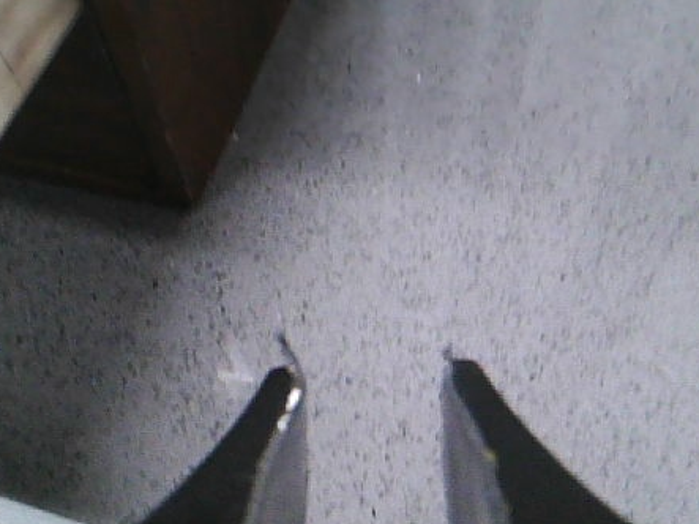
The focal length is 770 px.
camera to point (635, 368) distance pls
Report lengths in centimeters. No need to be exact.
30 cm
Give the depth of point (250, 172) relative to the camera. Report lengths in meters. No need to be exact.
0.35 m
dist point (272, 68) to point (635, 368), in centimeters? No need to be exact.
22 cm
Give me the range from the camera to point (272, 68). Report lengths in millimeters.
378 mm
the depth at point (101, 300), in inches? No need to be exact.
12 in
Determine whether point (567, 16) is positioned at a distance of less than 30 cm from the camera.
No
